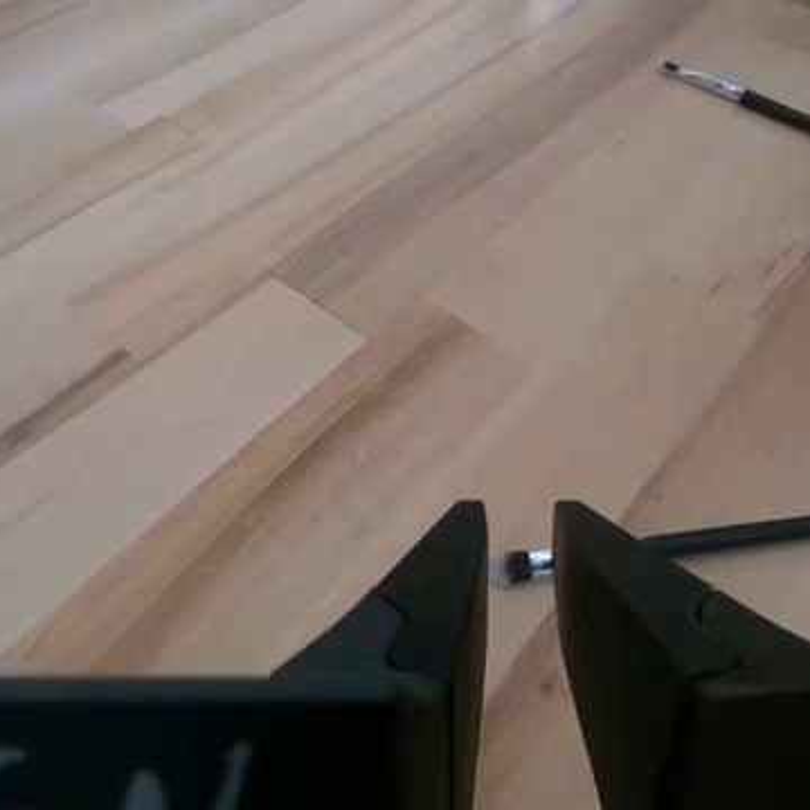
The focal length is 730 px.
1. If the silver ferrule at column 716, row 86 were put where the brush at column 523, row 565 is and the brush at column 523, row 565 where the silver ferrule at column 716, row 86 is, would the brush at column 523, row 565 be moving away from the camera?
yes
2. If this photo were converted to a disparity image with closer points shown lighter, which would be lighter, the silver ferrule at column 716, row 86 or the brush at column 523, row 565?
the brush
3. Turn the photo upside down with a half-turn. Is the brush at column 523, row 565 then to the left or right of the silver ferrule at column 716, row 86?
right
4. If the arm picks up the brush at column 523, row 565 and sets it down on the silver ferrule at column 716, row 86, is its sideways motion in the image leftward?
no
